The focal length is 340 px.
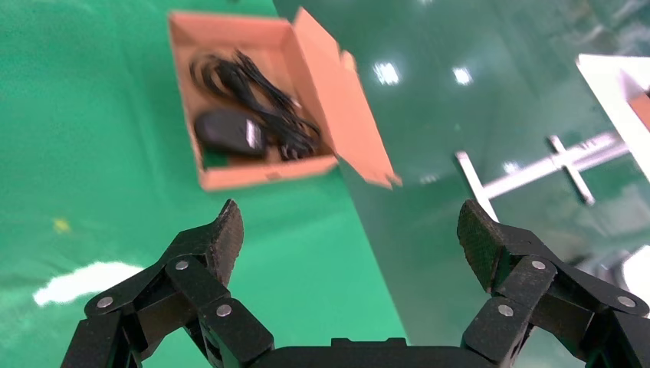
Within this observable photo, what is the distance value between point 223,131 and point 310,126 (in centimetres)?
12.5

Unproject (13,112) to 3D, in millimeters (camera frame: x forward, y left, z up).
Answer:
(370, 350, 84)

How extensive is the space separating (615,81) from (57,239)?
9.459ft

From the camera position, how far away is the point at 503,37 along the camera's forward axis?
6.858 feet

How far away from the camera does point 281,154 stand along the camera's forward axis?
47.6 cm

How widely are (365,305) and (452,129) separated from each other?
1.40 metres

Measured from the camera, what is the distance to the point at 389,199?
1401 mm

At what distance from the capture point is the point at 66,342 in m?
0.32

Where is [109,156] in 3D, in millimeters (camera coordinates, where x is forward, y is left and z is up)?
(393, 257, 38)

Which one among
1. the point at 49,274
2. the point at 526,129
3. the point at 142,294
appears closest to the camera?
the point at 142,294

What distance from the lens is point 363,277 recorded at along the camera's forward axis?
1.551ft

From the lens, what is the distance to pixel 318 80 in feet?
1.68

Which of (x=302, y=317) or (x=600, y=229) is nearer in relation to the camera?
(x=302, y=317)

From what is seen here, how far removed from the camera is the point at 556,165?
179.4 cm

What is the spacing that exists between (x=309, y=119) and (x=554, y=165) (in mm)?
1793

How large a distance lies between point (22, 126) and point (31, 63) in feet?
0.29

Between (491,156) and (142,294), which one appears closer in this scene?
(142,294)

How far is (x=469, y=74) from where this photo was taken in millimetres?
1845

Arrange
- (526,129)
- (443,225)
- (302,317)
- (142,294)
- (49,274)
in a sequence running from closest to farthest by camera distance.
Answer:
(142,294) < (49,274) < (302,317) < (443,225) < (526,129)

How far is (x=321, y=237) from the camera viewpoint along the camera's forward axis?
468 millimetres

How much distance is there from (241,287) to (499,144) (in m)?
1.69

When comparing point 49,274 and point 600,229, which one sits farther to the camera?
point 600,229

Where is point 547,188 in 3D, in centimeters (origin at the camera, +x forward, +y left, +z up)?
(168.3, -111.8, -0.2)
